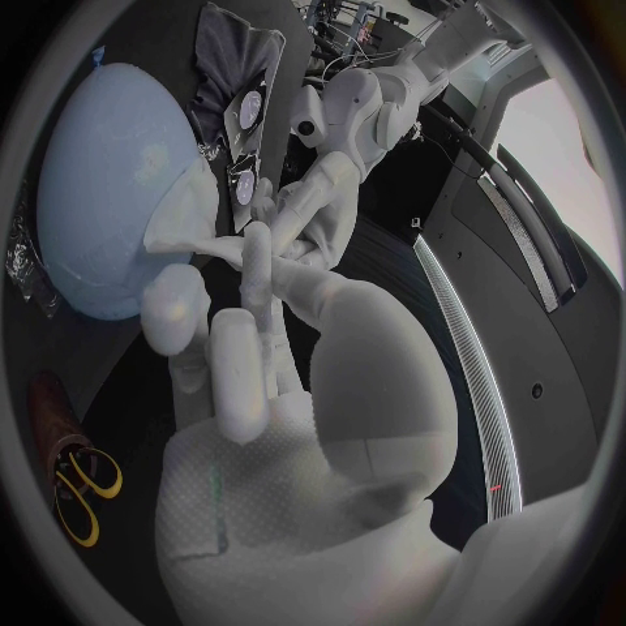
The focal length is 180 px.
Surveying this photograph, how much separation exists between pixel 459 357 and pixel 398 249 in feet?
4.034

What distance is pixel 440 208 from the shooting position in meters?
1.908

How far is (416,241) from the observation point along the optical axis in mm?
2244

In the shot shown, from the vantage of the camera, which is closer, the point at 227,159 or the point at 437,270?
the point at 227,159

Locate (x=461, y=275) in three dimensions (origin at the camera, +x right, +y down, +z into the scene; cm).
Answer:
(153.0, -29.4, 134.8)

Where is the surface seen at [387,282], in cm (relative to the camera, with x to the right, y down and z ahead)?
(64.1, -19.4, 131.5)

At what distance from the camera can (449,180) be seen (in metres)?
1.793

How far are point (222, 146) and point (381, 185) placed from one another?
8.056 ft

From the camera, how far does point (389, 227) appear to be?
231.6 centimetres

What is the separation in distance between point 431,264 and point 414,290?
0.714m

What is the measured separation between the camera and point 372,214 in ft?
7.440

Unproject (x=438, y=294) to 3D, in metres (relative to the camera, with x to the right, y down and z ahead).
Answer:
(1.377, -0.156, 1.544)

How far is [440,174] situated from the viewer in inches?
73.77

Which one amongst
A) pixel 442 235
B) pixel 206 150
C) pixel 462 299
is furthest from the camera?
pixel 442 235

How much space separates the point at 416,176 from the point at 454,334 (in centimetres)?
190.7

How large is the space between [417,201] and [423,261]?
818mm

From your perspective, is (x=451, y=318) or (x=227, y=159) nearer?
(x=227, y=159)

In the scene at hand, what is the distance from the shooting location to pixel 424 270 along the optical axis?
1879 millimetres

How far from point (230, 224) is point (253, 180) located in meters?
0.128

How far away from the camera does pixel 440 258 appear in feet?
5.622

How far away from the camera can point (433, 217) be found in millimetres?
2018

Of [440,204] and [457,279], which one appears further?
[440,204]

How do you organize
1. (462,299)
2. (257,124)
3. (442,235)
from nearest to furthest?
(257,124) → (462,299) → (442,235)
